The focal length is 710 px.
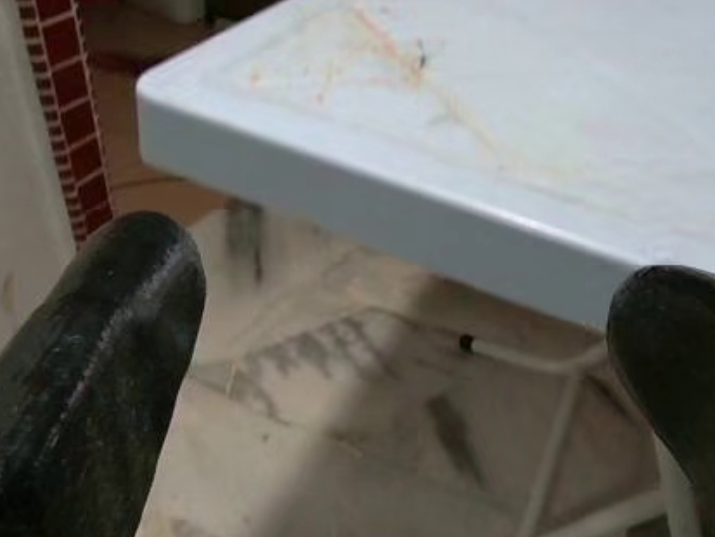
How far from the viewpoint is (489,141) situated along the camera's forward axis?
34.9 centimetres

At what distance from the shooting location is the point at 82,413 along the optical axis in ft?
0.211

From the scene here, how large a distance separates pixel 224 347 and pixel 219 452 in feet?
0.675

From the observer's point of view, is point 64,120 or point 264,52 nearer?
point 264,52

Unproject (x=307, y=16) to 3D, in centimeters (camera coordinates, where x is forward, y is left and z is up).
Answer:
(45.1, 3.3, 16.3)

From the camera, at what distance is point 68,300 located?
7.5 cm

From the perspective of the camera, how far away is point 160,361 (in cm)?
8.5

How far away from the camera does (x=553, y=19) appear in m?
0.485

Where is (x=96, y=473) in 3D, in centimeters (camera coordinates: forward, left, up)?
(6.9, 2.5, -1.9)

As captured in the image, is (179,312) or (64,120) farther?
(64,120)

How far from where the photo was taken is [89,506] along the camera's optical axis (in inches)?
2.66

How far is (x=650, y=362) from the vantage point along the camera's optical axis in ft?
0.318

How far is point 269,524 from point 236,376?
261mm

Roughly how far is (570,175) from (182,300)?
0.884 ft

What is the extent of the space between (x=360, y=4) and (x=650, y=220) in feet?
0.880

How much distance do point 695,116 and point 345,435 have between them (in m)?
0.781

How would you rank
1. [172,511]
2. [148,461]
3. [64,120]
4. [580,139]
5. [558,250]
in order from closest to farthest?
[148,461] < [558,250] < [580,139] < [64,120] < [172,511]

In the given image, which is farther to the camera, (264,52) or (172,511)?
(172,511)

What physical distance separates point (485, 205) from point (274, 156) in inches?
4.10

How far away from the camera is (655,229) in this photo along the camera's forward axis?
0.300 meters

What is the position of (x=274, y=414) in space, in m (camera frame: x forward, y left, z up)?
(1.088, 0.127, -0.221)

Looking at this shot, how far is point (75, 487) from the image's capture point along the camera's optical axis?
64mm

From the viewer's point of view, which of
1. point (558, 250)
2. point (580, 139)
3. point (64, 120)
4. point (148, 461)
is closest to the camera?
point (148, 461)
